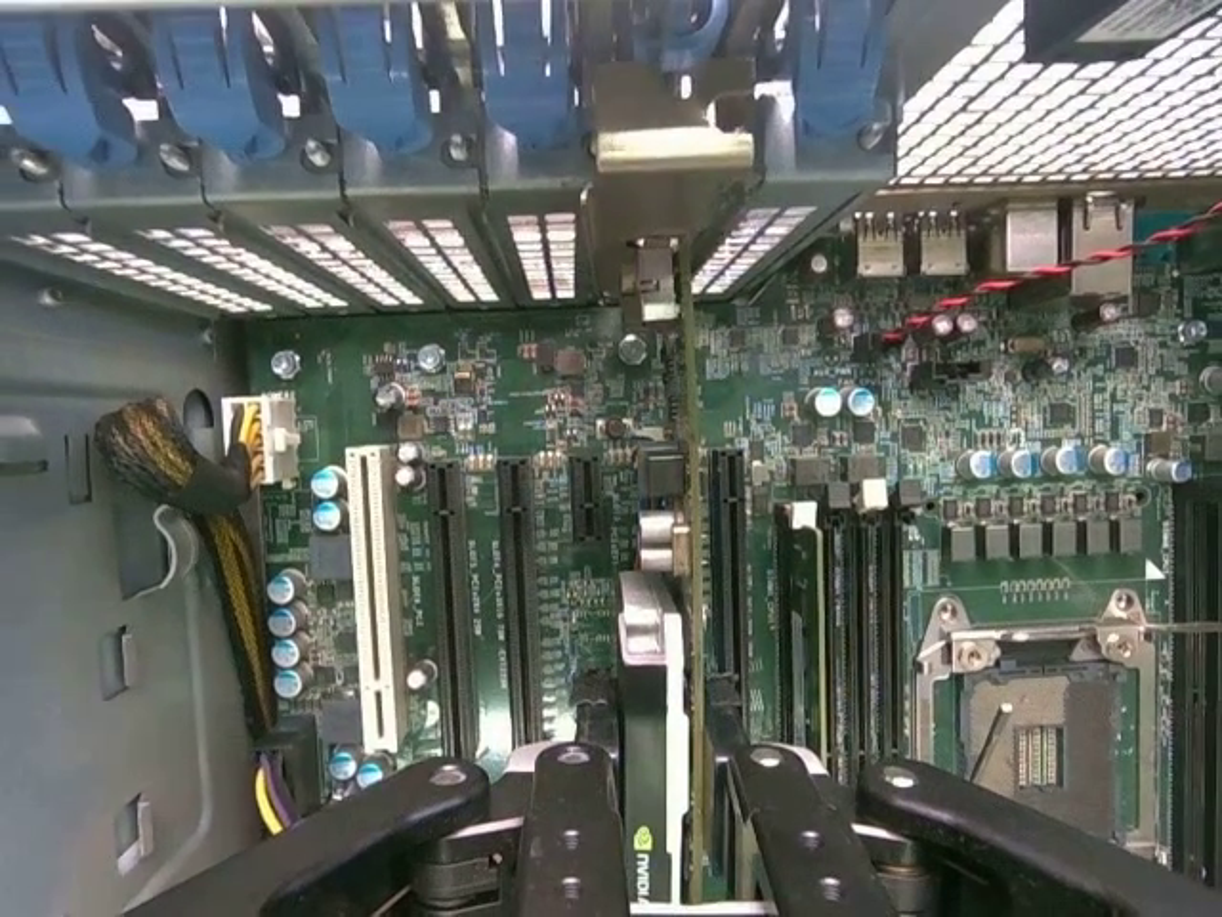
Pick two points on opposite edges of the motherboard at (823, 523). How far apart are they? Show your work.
Physical size ~ 26.8 cm
Edge pixels: (294, 483), (1174, 550)
Apparent size = sqrt((1174 - 294)**2 + (550 - 483)**2) = 883 px
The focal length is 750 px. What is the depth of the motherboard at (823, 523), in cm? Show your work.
Depth = focal length * physical size / apparent size = 750 * 26.8 / 883 = 22.8 cm
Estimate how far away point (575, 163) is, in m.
0.11
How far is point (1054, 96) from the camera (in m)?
0.14
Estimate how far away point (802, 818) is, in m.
0.09
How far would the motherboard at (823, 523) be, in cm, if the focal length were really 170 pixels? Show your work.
Depth = focal length * physical size / apparent size = 170 * 26.8 / 883 = 5.2 cm
